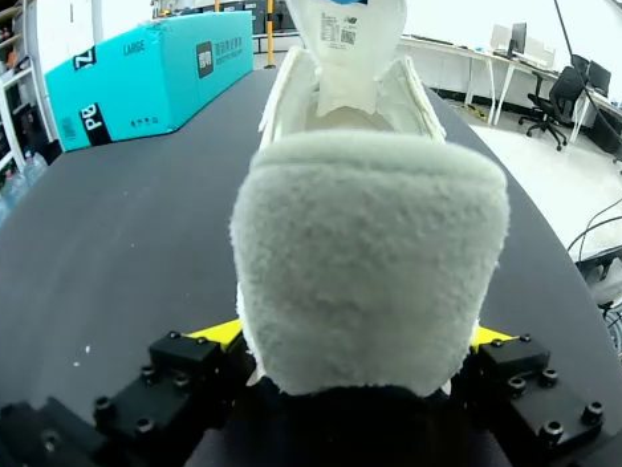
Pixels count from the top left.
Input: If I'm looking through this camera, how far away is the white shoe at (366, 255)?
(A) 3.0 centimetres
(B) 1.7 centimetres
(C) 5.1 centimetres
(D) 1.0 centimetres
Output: (C)
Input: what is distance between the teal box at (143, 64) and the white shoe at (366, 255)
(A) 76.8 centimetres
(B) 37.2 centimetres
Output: (B)
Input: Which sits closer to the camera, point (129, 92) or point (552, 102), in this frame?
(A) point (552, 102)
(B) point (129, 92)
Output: (B)
